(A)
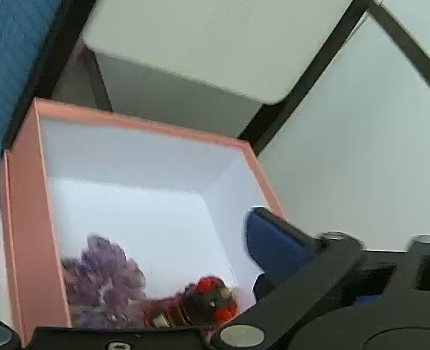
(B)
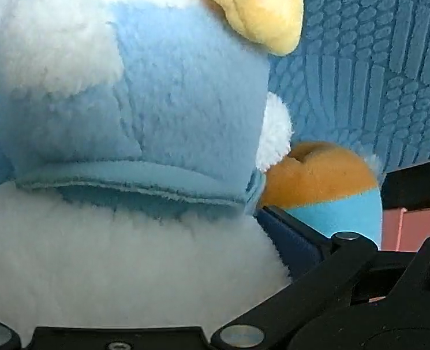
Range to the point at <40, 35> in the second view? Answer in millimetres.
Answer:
99
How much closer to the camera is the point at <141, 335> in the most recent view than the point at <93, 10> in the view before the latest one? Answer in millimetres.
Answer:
321
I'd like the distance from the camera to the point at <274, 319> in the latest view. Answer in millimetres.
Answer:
73
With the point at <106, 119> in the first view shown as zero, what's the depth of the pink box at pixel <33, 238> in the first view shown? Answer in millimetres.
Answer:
-119
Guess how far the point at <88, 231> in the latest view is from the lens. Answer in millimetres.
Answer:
106
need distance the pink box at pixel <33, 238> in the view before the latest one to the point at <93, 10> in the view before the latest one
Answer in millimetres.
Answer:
226
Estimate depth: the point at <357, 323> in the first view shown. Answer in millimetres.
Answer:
70
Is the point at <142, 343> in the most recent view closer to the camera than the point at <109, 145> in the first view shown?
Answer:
Yes.
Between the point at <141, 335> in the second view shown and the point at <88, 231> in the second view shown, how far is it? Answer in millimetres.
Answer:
46
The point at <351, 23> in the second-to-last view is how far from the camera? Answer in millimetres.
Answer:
534
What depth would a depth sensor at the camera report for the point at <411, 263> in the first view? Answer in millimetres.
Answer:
90
